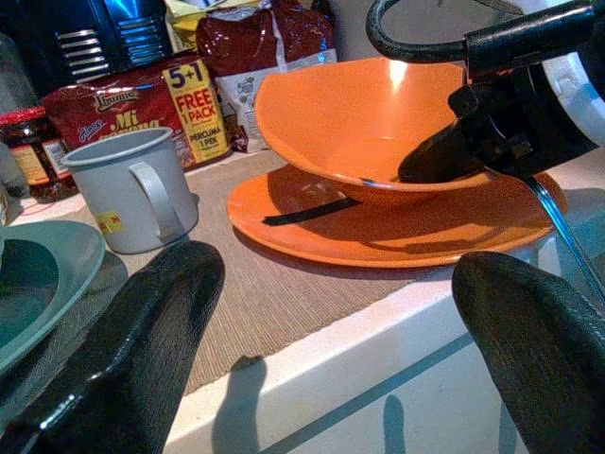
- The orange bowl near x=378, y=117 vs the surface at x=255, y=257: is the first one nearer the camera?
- Nope
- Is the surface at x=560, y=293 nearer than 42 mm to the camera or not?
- Nope
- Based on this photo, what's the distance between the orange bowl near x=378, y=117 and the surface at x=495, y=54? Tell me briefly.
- Close to 226 mm.
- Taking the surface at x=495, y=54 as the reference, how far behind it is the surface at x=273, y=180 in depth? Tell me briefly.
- About 224 mm further away.
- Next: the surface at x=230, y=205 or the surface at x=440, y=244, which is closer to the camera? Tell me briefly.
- The surface at x=440, y=244 is closer.
